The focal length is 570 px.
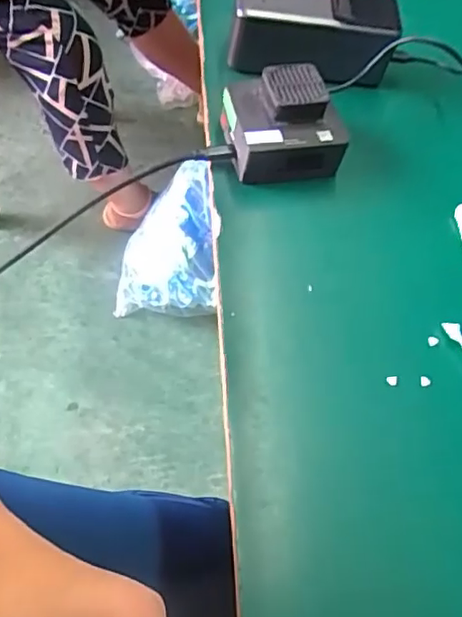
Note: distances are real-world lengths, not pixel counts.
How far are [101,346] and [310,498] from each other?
34.34 inches

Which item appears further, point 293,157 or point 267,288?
point 293,157

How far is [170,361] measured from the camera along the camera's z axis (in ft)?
3.823

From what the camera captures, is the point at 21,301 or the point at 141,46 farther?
the point at 141,46

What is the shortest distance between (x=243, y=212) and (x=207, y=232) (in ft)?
2.095

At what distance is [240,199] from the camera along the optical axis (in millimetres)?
427

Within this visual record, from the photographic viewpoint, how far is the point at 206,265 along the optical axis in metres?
1.063

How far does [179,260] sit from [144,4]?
583 mm

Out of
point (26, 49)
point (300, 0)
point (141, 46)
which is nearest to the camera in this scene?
point (300, 0)

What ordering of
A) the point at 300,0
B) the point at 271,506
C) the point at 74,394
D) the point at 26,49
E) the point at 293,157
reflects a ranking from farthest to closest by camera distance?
the point at 74,394
the point at 26,49
the point at 300,0
the point at 293,157
the point at 271,506

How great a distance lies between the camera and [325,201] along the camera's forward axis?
450mm

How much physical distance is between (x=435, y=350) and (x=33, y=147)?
122.7 centimetres

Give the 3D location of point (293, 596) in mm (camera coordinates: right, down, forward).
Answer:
(32, 150, 293)

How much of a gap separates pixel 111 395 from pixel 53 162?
591 mm

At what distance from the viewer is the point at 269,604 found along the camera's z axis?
0.943 feet

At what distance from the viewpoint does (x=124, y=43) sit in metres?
1.569

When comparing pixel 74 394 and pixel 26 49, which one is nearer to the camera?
pixel 26 49

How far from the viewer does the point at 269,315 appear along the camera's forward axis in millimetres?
377

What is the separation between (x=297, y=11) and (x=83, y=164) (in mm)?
684

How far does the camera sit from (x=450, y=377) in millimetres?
375

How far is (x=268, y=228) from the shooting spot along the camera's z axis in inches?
16.39

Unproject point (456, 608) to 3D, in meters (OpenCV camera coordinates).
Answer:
(0.118, 0.158, 0.304)

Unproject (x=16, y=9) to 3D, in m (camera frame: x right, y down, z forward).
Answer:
(-0.332, -0.458, 0.887)
